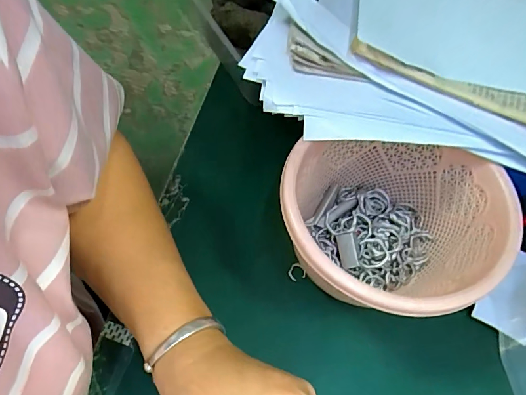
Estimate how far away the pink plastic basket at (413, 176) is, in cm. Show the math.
Edges: (286, 228), (524, 228)
Real size ≈ 17.7 cm
Size in pixels = 524 - 286 = 238 px
Focal length ≈ 390 px
Distance = focal length * real size / size in pixels = 390 * 17.7 / 238 = 29.0 cm
